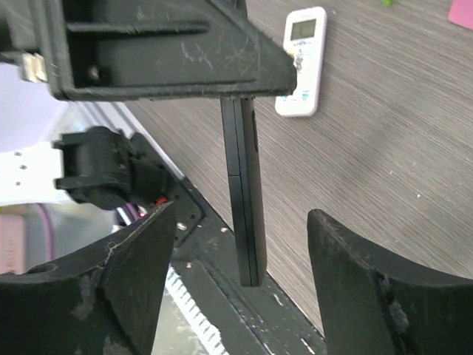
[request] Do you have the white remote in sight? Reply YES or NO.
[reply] YES
